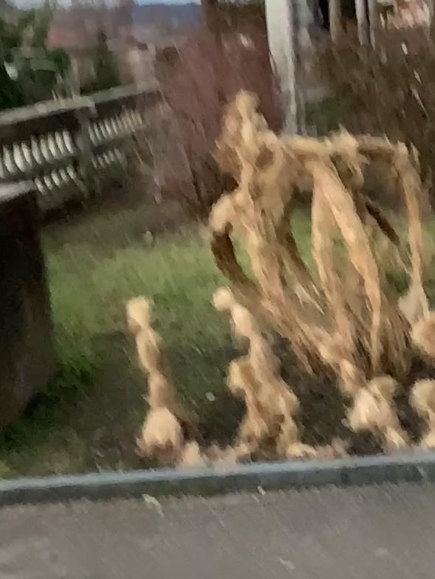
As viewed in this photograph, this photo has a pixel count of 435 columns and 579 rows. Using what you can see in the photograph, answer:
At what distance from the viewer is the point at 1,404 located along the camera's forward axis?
4728 millimetres

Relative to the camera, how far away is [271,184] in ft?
15.8

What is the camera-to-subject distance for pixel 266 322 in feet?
15.6

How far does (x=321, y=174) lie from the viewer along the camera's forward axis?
4703 millimetres

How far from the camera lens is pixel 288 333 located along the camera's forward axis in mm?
4661

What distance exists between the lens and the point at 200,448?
438cm

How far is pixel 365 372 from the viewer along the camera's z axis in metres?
4.45
